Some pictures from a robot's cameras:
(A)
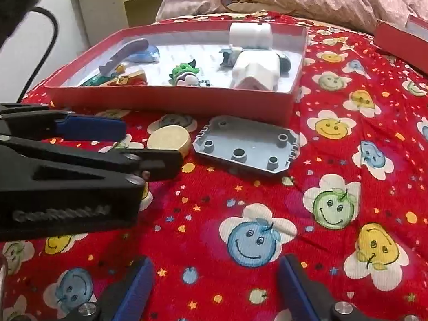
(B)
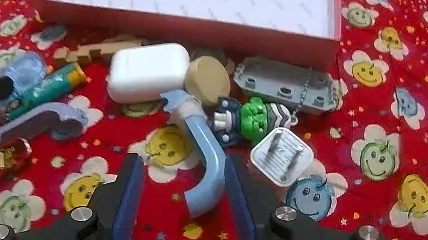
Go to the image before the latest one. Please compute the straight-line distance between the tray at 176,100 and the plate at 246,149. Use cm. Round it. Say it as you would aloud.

seven centimetres

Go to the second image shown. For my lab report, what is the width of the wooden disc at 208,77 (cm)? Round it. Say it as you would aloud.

three centimetres

